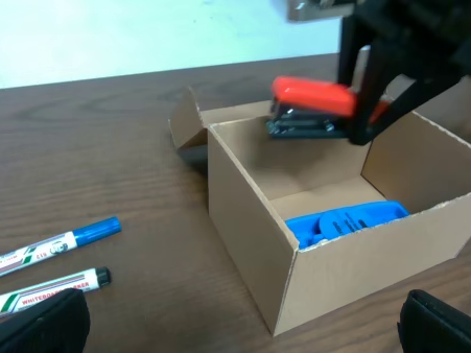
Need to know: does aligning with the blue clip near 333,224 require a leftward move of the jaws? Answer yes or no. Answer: No
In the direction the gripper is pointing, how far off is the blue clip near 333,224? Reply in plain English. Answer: Ignoring sideways offset, the blue clip near 333,224 is ahead of the fingertips along the tool axis by 0.175 meters.
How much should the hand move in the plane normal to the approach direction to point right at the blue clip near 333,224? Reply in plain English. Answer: Aligning the claw with the blue clip near 333,224 in the gripper frame takes 0.078 meters to the right and 0.082 meters down.
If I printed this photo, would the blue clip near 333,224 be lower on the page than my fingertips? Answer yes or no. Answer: No.
